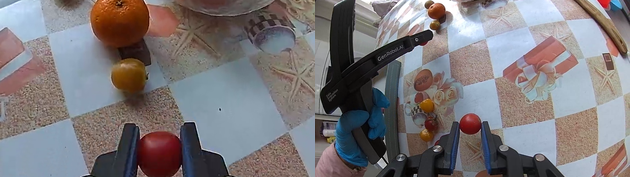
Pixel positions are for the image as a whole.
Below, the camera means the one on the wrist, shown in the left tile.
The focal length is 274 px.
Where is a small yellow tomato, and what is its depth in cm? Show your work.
Location: (128, 75)
Endpoints: (110, 76), (147, 76)
Size in pixels = 147 − 110 = 37 px
Real size ≈ 2.2 cm
Depth = focal length × real size / size in pixels = 274 × 2.2 / 37 = 16.3 cm
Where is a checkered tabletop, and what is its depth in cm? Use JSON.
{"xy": [268, 121], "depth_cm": 17.5}
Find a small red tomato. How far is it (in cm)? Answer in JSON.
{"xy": [159, 155], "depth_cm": 10.9}
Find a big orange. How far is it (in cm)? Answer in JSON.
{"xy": [119, 17], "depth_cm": 16.3}
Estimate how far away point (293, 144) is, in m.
0.169
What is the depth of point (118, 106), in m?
0.167
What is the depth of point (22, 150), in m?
0.145
